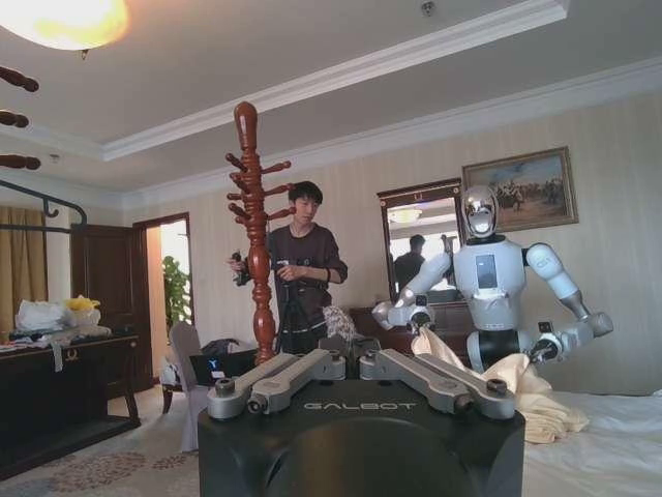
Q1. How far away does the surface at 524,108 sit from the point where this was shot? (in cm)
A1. Around 333 centimetres

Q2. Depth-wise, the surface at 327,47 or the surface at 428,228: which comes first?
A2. The surface at 327,47

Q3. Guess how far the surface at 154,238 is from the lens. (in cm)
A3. Around 536 centimetres

